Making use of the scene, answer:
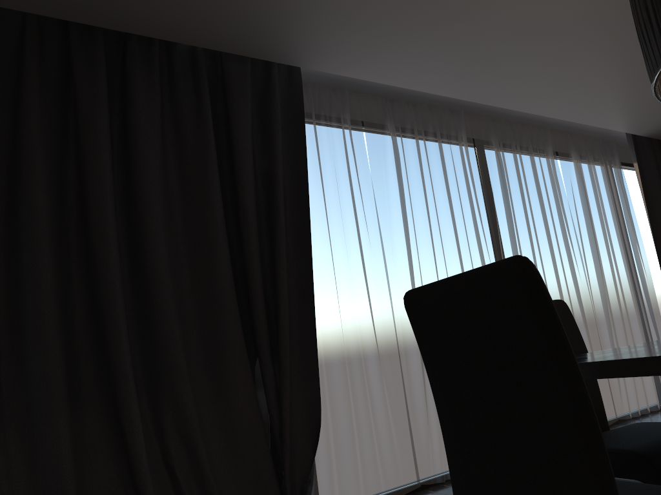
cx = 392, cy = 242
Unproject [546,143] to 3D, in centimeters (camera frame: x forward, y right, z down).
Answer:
(521, 141, -91)

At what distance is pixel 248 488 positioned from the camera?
9.09 feet

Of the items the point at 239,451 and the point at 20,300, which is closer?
the point at 20,300

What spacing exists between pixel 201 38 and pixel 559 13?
6.13 feet

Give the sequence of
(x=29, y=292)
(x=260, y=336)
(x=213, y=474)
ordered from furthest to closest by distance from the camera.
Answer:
1. (x=260, y=336)
2. (x=213, y=474)
3. (x=29, y=292)

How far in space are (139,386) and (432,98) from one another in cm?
284

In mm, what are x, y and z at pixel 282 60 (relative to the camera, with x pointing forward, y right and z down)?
(3101, -603, -993)

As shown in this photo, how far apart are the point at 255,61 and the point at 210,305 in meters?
1.49

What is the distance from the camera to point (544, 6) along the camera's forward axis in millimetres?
2969

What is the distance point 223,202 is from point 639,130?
3.82 metres

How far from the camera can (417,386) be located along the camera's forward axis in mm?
3678

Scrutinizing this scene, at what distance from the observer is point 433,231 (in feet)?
13.6

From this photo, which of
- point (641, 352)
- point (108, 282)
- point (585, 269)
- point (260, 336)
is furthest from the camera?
point (585, 269)

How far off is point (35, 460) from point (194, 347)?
2.62 ft

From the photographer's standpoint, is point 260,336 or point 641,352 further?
point 260,336

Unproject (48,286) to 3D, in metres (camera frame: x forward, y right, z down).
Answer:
(2.36, -1.44, 0.19)

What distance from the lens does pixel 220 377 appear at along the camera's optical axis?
2.81m

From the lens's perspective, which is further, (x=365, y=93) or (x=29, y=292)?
(x=365, y=93)

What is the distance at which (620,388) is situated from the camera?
194 inches

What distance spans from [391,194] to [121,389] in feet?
7.15

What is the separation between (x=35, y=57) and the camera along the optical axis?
2604mm

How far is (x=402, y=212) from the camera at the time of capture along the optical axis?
3916mm

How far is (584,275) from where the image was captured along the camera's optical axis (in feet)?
16.6
